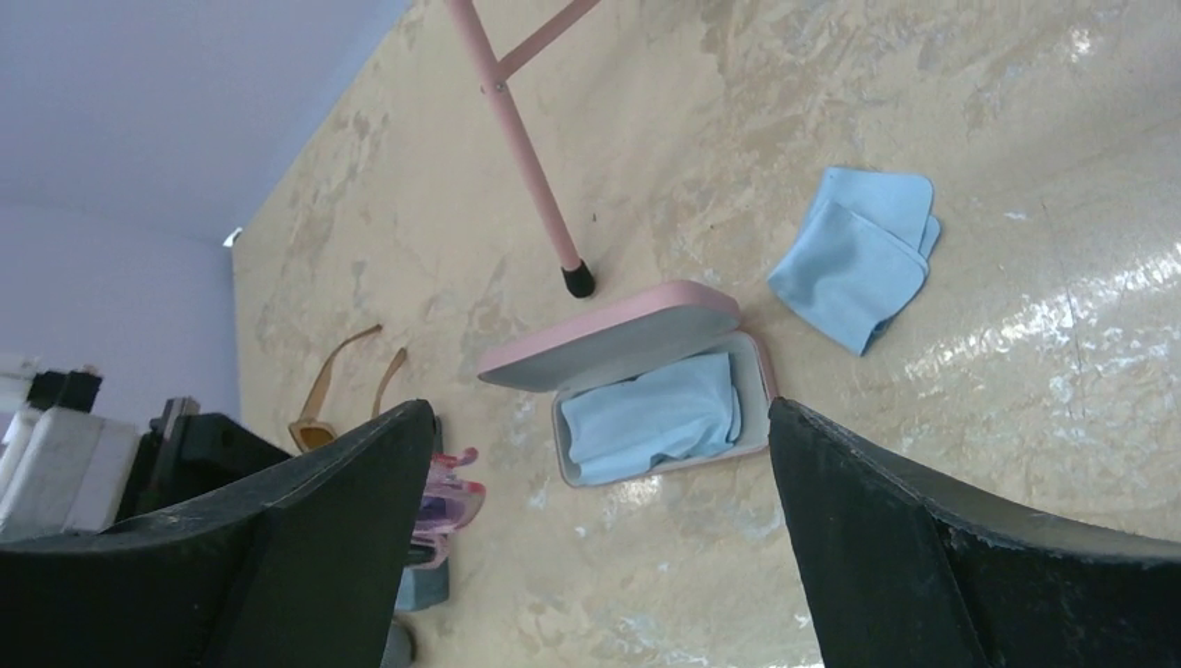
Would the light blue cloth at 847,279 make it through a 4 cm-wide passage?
nope
